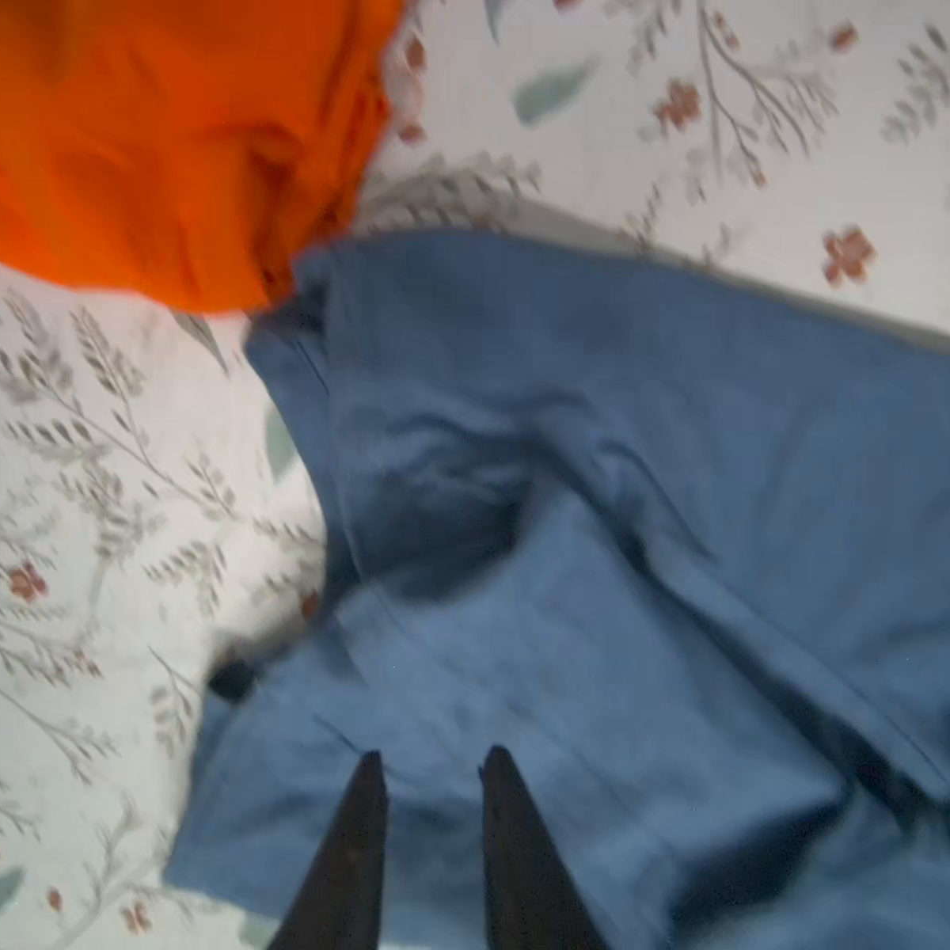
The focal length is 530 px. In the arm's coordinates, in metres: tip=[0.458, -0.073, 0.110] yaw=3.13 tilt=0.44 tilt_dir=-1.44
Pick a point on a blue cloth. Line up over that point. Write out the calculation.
Blue cloth: at (745, 559)
Spot straight below the gripper: (441, 651)
Error right in the picture ≈ 0.103 m
Error up in the picture ≈ 0.020 m
Picture right, in the arm's axes = (cos(yaw), sin(yaw)) = (cos(3.13), sin(3.13)) = (-1.000, 0.012)
Picture up, in the arm's axes = (-sin(yaw), cos(yaw)) = (-0.012, -1.000)
Move = error right * picture right + error up * picture up = 0.103 * (-1.000, 0.012) + 0.020 * (-0.012, -1.000) = (-0.103, -0.019) m
New position = tip + move = (0.458, -0.073) + (-0.103, -0.019) = (0.355, -0.092) m
Length of the move = sqrt((-0.103)^2 + (-0.019)^2) = 0.105 m
Lined up to begin with (within 0.02 m)? 0.105 >= 0.02, so no
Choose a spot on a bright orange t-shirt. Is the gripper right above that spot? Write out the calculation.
Bright orange t-shirt: at (127, 143)
Spot straight below the gripper: (441, 651)
Error right in the picture ≈ -0.088 m
Error up in the picture ≈ 0.137 m
Picture right, in the arm's axes = (cos(yaw), sin(yaw)) = (cos(3.13), sin(3.13)) = (-1.000, 0.012)
Picture up, in the arm's axes = (-sin(yaw), cos(yaw)) = (-0.012, -1.000)
Move = error right * picture right + error up * picture up = -0.088 * (-1.000, 0.012) + 0.137 * (-0.012, -1.000) = (0.086, -0.138) m
New position = tip + move = (0.458, -0.073) + (0.086, -0.138) = (0.544, -0.211) m
Length of the move = sqrt(0.086^2 + (-0.138)^2) = 0.163 m
Lined up (within 0.02 m)? 0.163 >= 0.02, so no
